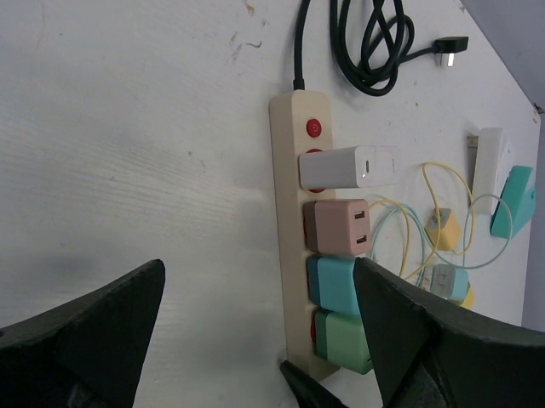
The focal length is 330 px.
- After rotating the image 180 degrees, does the power strip at (300, 112) appear to the left of the smaller yellow plug at (449, 234)?
(A) yes (B) no
- B
- If someone who confuses left with right were asked to point at the object on the right here, which would they point at, the power strip at (300, 112) or the smaller yellow plug at (449, 234)?
(A) the power strip (B) the smaller yellow plug
- A
